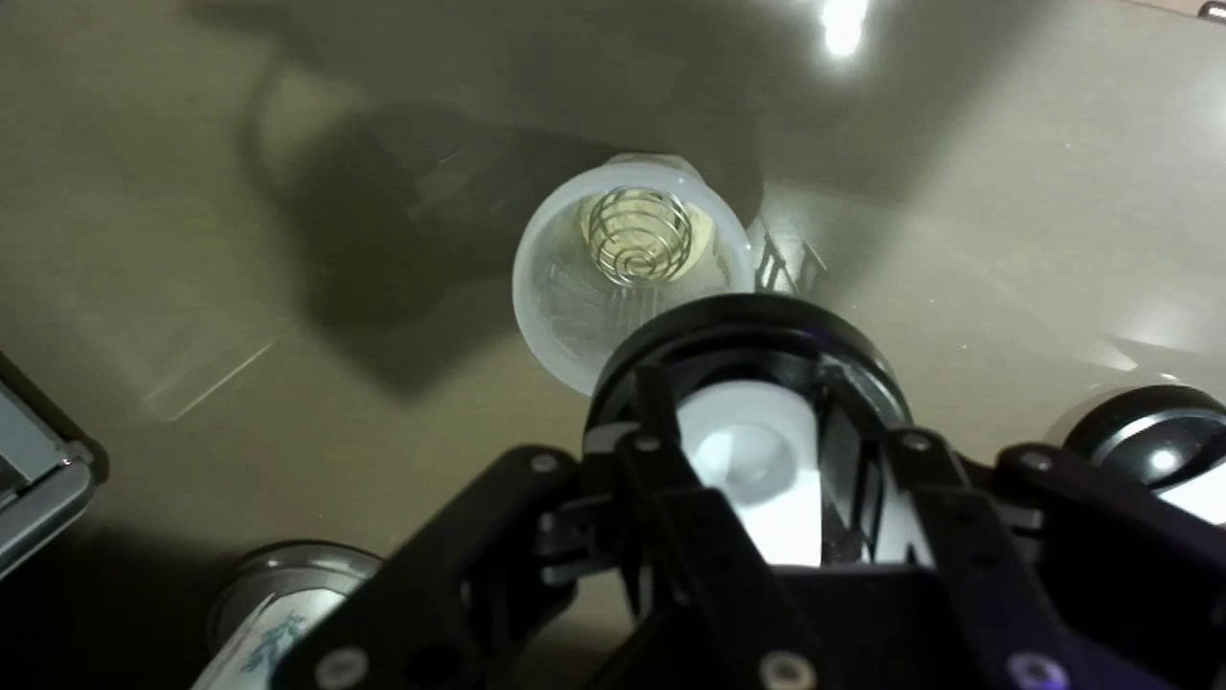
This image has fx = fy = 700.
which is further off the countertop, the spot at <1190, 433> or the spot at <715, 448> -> The spot at <715, 448>
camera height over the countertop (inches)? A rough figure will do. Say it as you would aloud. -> Fifteen inches
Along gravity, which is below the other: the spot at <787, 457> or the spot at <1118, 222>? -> The spot at <1118, 222>
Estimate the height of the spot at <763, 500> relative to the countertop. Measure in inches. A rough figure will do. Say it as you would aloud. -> Nine inches
